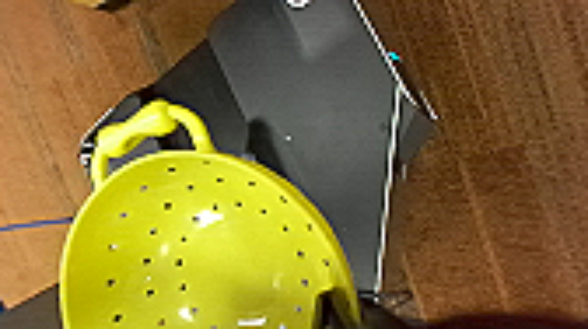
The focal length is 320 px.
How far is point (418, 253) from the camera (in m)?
0.767
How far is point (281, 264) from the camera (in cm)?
15.9
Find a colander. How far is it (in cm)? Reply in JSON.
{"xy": [204, 250], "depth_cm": 16.0}
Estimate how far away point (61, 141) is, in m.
1.116
